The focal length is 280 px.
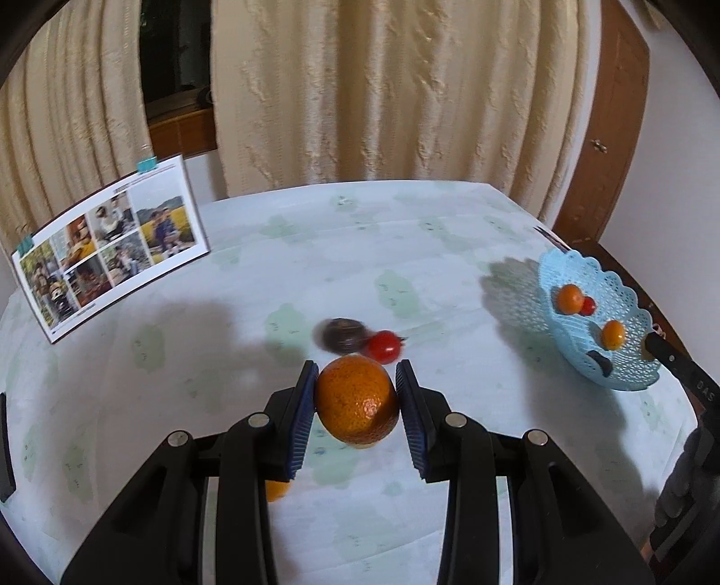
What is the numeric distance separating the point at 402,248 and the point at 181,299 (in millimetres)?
284

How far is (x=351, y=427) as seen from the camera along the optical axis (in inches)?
3.98

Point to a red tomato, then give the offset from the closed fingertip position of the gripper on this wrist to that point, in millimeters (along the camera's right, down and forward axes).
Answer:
(384, 347), offset (22, 7, 91)

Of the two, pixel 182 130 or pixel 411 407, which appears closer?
pixel 411 407

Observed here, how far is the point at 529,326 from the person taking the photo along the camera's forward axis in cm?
26.7

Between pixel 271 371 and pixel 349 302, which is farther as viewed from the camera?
pixel 349 302

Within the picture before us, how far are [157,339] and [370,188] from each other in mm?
397

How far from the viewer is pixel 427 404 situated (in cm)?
8.9

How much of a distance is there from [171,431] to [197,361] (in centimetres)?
7.3

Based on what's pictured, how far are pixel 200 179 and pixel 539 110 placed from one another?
1.086m

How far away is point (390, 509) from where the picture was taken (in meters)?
0.147

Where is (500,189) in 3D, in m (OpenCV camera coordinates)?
(0.499, -0.374, 0.821)

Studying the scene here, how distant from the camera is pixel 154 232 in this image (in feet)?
0.900

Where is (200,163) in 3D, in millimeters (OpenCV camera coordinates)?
(-402, -340, 566)

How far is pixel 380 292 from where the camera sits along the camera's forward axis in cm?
29.6

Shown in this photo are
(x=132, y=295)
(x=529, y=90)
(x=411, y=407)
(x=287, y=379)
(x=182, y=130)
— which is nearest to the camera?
(x=411, y=407)

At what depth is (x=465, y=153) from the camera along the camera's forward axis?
73.8 cm

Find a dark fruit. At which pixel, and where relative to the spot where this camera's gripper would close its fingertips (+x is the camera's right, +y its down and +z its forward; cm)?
(340, 335), offset (-1.4, -0.3, 9.3)

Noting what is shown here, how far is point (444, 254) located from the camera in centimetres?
35.1

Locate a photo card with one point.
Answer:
(113,243)
